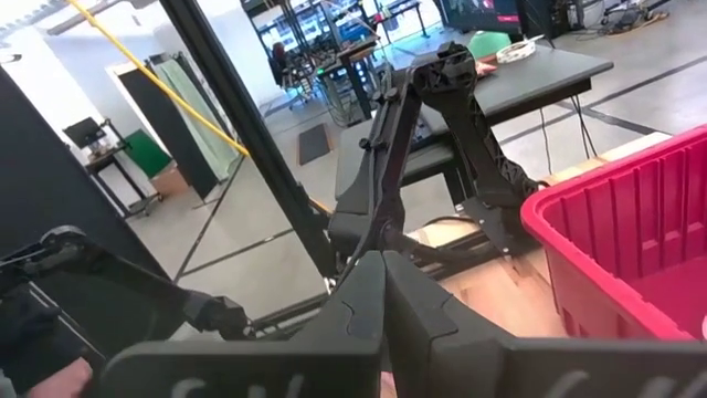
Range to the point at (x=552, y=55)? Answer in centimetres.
105.1 centimetres
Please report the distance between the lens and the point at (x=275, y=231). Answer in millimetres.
3102 millimetres
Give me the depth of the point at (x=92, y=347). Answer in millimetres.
1859 millimetres
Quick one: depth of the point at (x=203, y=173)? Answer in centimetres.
458.3 centimetres
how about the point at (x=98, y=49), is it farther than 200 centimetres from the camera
Yes
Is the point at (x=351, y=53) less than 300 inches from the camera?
Yes
